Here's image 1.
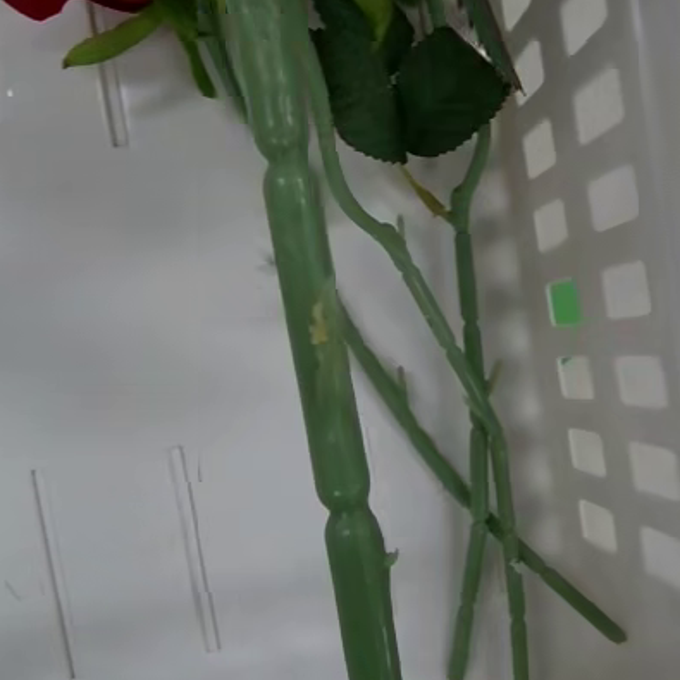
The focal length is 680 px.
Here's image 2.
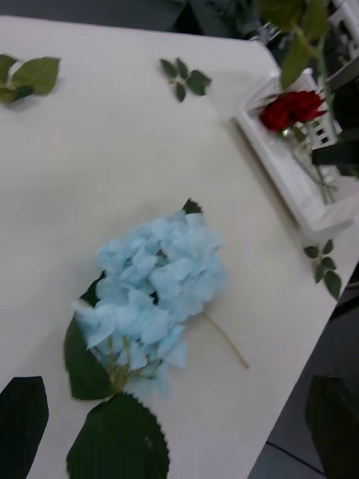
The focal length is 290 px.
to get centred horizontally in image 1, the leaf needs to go left.
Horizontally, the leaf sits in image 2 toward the left.
